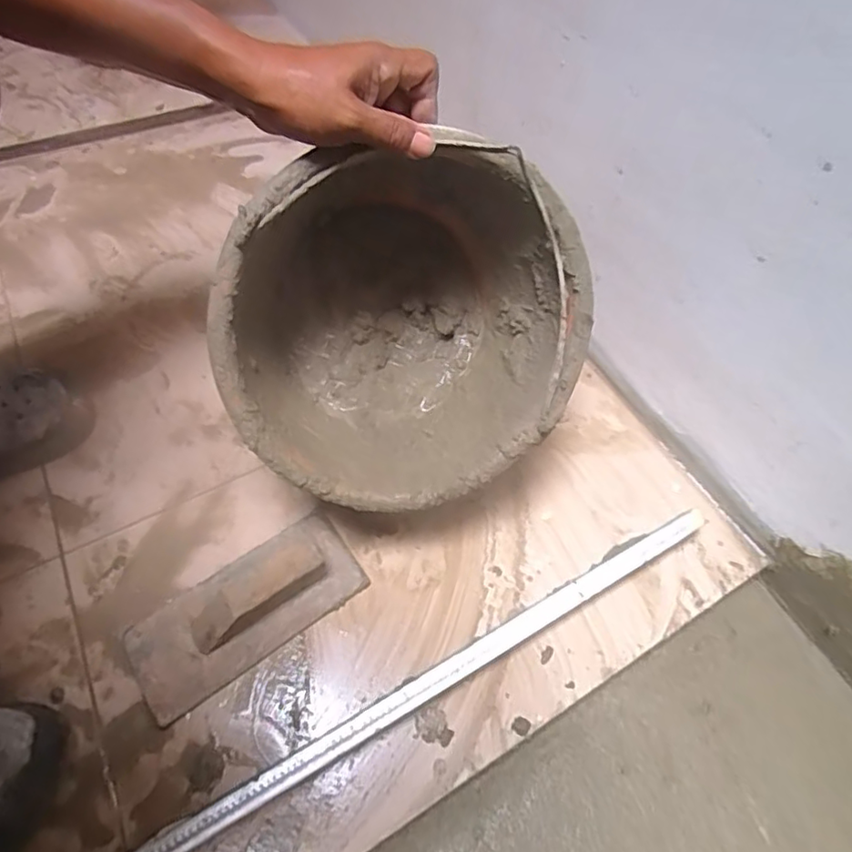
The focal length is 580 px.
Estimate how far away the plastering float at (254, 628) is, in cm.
46.2
